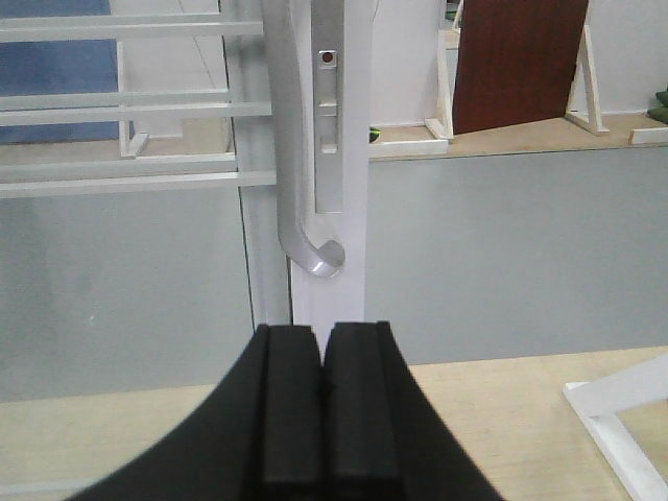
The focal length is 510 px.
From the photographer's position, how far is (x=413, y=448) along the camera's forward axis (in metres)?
0.075

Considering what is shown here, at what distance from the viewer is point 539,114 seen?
3.120 meters

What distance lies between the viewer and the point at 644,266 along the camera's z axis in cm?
181.6

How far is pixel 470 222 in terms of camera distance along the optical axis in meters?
2.120

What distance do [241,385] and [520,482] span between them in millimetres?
1203

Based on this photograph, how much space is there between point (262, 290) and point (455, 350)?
3.558 feet

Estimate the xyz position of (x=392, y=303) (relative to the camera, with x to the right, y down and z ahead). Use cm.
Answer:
(23.8, 24.3, 166.4)

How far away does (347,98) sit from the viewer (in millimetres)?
446

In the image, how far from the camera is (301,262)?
1.573ft

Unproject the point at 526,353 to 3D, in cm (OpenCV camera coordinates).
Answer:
(58.3, 35.2, 145.2)

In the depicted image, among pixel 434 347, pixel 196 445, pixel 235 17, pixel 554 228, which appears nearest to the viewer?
pixel 196 445

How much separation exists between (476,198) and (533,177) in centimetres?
38.7

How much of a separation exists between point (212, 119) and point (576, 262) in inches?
68.85

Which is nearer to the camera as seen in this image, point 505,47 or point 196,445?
point 196,445

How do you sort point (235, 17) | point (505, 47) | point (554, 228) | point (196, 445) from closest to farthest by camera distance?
point (196, 445), point (235, 17), point (554, 228), point (505, 47)

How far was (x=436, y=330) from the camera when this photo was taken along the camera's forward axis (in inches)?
60.96

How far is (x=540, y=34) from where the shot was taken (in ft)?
9.445

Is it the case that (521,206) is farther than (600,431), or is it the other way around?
(521,206)

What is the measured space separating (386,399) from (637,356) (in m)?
1.595

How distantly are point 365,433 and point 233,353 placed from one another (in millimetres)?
549

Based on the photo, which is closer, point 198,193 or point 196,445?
point 196,445

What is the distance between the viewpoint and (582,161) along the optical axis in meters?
2.634

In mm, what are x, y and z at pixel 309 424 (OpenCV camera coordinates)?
(-2, 31, 81)
